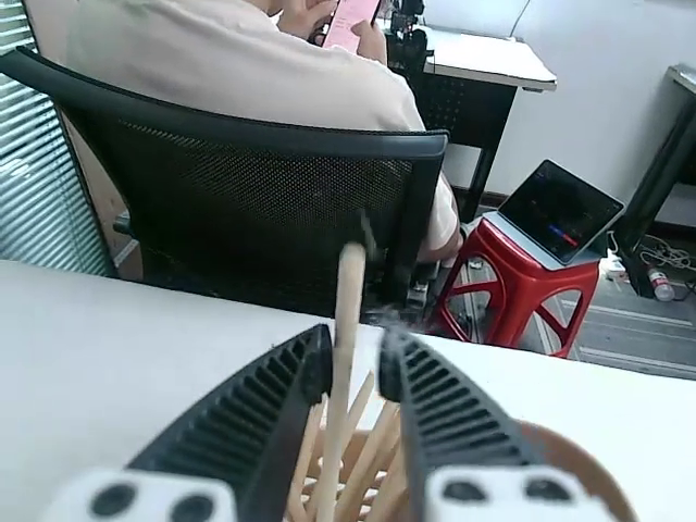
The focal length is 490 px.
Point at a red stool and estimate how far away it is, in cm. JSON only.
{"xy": [520, 290], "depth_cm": 124.4}
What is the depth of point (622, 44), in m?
1.911
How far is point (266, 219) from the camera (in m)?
0.621
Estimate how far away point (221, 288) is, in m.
0.760
